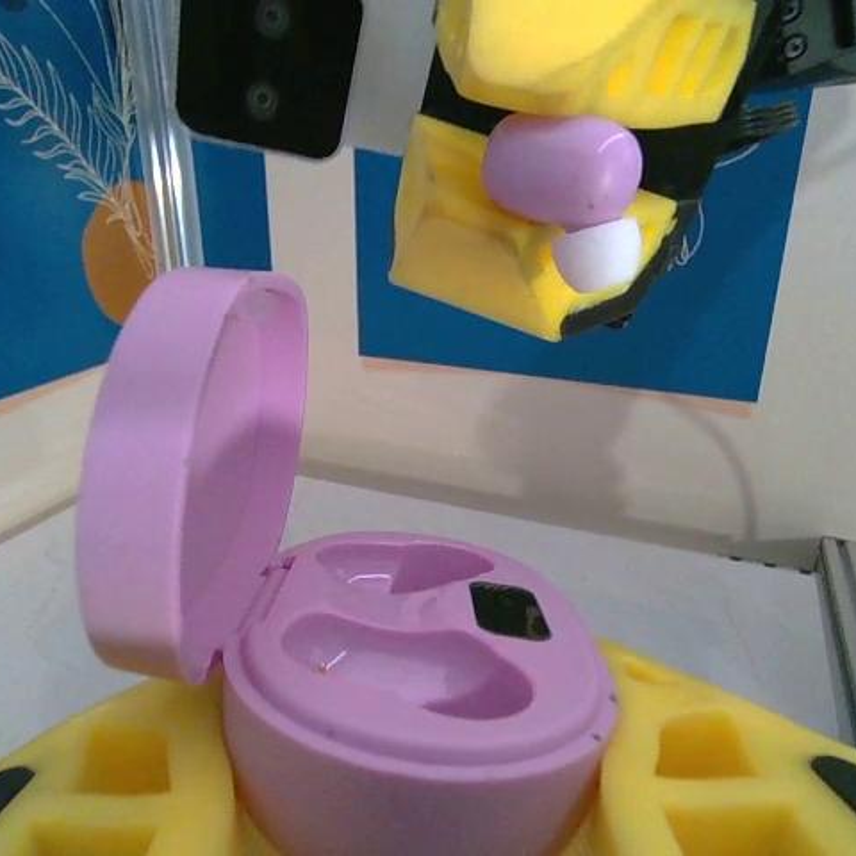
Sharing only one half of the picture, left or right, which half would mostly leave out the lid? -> right
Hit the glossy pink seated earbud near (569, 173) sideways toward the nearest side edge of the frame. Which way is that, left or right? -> right
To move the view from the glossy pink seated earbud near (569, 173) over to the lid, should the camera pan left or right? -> left
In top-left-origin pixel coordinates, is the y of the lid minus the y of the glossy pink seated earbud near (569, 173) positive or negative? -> positive
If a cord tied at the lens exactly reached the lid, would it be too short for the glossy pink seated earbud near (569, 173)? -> yes
